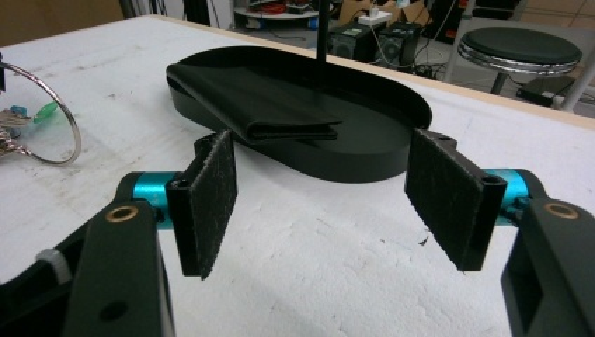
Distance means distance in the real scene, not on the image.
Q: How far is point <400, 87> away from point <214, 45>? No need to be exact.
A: 33 cm
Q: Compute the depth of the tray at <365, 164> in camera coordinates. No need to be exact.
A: 23 cm
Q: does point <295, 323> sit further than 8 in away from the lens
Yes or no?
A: No
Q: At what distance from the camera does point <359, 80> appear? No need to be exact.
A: 35 cm
